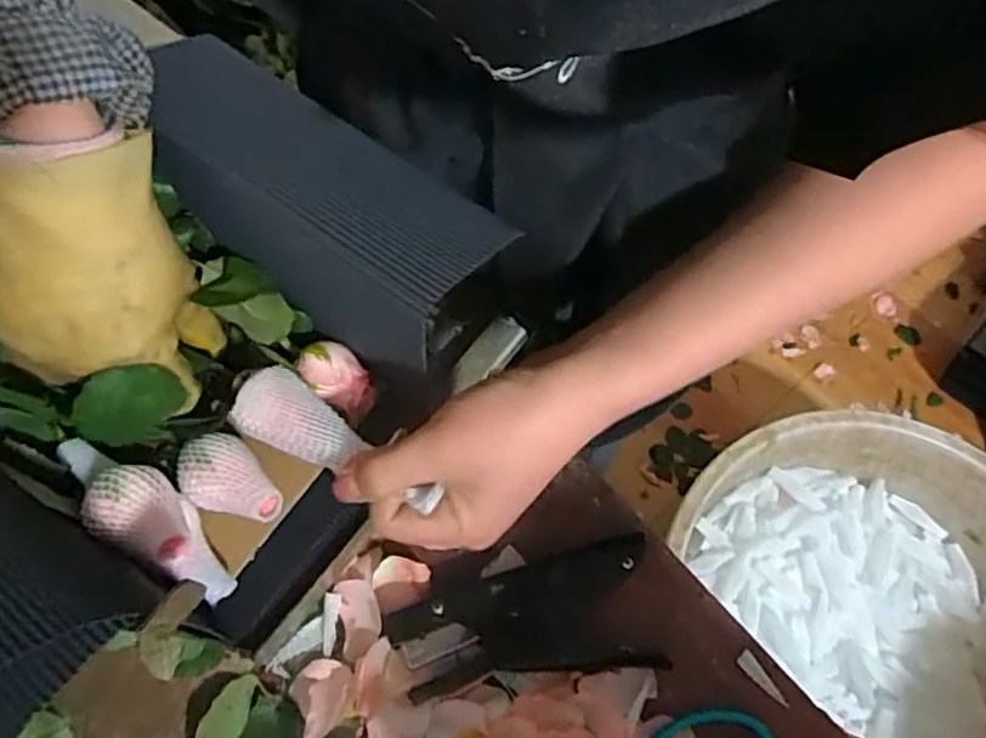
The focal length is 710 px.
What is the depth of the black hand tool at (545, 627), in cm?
40.2
